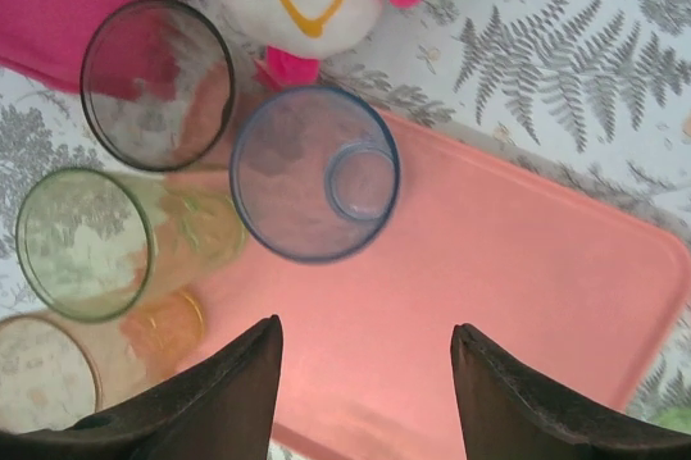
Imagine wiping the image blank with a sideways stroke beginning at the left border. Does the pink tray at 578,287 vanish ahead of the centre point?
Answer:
No.
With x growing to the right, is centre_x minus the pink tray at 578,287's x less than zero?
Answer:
Yes.
